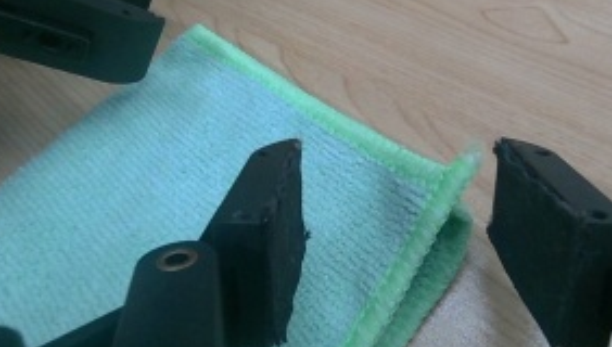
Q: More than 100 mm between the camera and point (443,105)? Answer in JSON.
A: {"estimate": true}
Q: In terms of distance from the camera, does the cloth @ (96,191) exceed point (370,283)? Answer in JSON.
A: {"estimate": true}
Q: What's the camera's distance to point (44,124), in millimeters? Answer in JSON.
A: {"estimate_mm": 180}
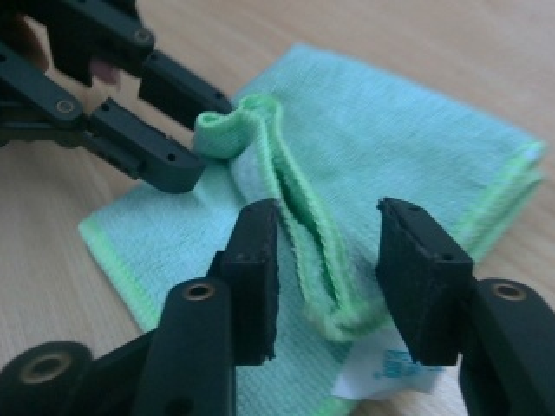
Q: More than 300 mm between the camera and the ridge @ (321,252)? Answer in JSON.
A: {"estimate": false}
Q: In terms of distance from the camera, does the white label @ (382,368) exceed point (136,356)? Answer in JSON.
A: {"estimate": true}
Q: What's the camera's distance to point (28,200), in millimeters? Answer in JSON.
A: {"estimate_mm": 189}
